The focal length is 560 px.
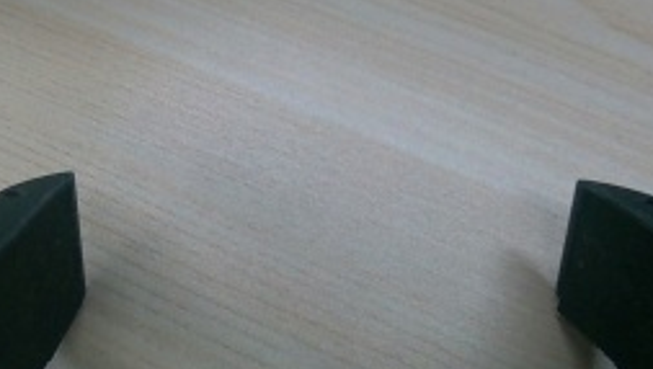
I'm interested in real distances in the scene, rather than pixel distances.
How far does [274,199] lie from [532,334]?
67 millimetres

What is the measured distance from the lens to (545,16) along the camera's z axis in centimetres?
17.8

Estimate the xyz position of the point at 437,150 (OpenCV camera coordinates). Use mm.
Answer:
(29, -9, 153)

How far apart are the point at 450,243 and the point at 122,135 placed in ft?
0.294

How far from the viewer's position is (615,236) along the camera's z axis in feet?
0.298

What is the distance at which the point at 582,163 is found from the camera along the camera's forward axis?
0.154 metres

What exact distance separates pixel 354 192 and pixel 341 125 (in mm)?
21

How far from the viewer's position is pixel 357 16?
0.172m

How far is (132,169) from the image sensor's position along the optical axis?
0.143m

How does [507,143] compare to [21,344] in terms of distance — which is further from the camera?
[507,143]

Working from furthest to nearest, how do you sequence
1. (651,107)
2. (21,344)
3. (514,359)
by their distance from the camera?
(651,107) > (514,359) > (21,344)

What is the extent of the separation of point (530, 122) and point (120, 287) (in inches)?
4.56

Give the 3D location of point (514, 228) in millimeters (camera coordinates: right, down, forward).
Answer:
(46, 11, 144)

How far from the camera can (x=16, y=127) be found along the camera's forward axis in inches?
5.73

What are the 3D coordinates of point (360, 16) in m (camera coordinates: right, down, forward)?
(0.010, -0.052, 0.172)

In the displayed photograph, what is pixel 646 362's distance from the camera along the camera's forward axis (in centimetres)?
8.6

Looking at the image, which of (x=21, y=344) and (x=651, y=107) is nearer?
(x=21, y=344)

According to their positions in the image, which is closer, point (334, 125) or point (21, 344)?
point (21, 344)

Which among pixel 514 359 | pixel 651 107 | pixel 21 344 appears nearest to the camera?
pixel 21 344

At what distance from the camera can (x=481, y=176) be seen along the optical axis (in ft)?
0.492

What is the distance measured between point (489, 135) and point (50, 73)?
0.125 metres

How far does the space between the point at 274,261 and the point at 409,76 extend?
0.068 metres

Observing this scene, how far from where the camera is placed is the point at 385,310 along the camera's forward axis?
0.433 ft
